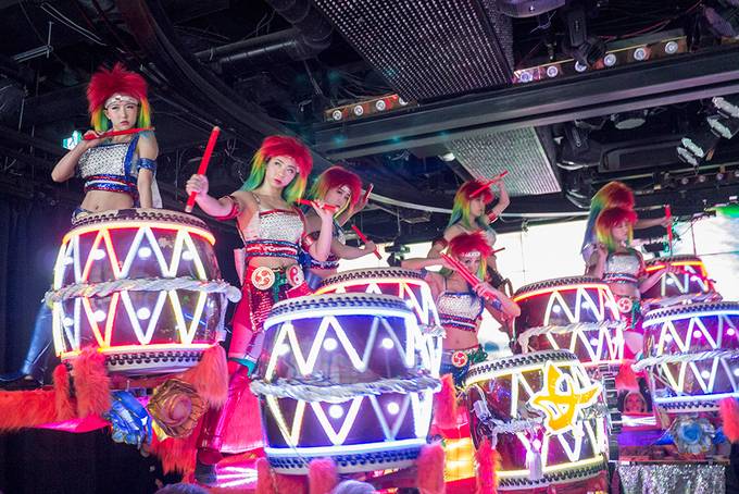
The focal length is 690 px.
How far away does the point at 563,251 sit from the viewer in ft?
28.8

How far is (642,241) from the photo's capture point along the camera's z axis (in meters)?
8.36

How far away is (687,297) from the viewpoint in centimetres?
493

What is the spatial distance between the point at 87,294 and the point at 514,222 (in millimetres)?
7001

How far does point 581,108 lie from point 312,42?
1.93 m

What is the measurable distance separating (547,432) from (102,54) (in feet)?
12.8

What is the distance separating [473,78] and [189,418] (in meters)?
3.02

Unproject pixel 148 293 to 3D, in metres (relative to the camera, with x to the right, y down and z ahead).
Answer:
(-0.76, 0.16, 2.35)

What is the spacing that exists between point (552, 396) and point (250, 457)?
1325 millimetres

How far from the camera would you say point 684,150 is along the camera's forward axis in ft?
20.2

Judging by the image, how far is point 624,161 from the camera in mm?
6602

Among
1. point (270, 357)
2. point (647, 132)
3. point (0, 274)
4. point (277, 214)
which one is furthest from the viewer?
point (647, 132)

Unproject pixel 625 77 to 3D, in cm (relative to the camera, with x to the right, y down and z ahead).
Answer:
(166, -110, 445)

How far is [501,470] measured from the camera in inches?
101

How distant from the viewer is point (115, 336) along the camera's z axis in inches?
90.8

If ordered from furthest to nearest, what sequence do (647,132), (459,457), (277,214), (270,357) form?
(647,132), (459,457), (277,214), (270,357)

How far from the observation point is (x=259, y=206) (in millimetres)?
3262

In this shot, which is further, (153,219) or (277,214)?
(277,214)

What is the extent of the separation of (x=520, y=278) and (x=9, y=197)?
6.09m

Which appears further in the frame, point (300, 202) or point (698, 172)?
point (698, 172)

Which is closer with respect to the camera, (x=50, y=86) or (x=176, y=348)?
(x=176, y=348)

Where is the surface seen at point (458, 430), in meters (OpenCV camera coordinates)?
(0.50, 1.04, 3.88)

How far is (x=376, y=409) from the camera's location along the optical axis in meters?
1.99
